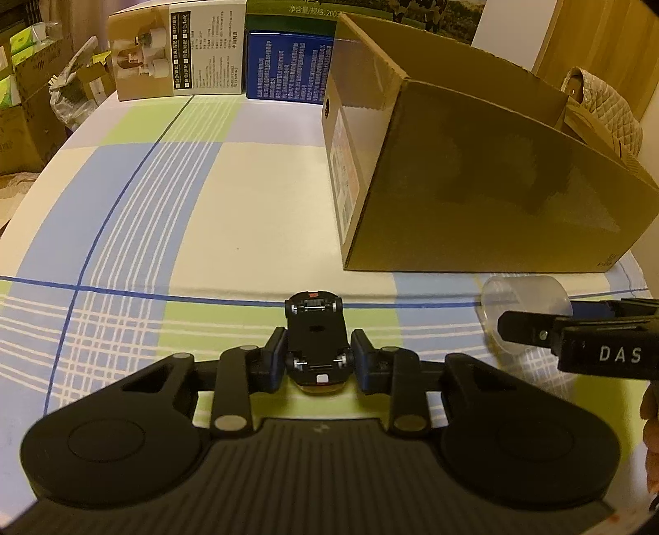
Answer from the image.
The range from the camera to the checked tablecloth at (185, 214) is 213 millimeters.
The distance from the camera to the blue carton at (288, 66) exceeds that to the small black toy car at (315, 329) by 154 millimeters.
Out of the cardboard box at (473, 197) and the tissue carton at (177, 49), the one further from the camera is the tissue carton.
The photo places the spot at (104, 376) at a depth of 133 millimeters.
